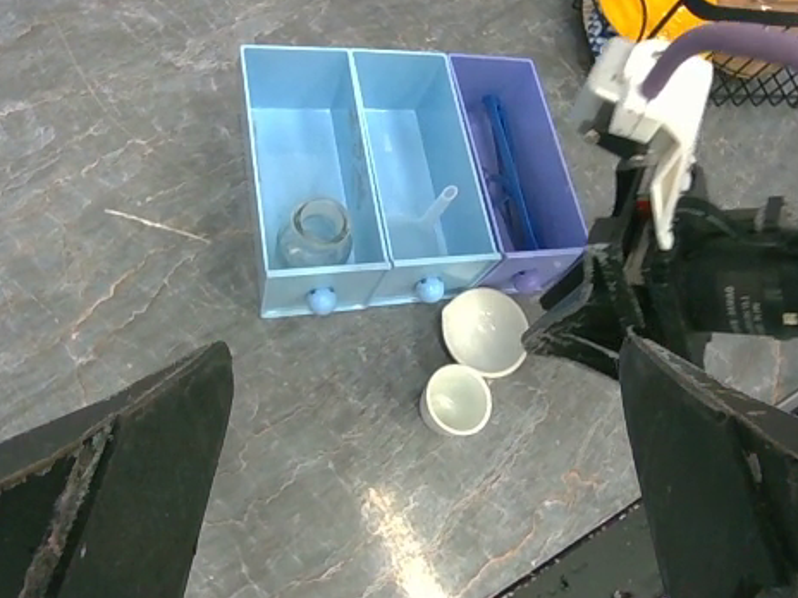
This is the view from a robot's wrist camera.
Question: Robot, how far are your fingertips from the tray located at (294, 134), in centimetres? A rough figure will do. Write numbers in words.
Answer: thirty-nine centimetres

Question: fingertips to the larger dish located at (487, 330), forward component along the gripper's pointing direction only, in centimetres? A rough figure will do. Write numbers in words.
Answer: nineteen centimetres

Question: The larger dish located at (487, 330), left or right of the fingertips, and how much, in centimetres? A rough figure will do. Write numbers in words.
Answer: right: four centimetres

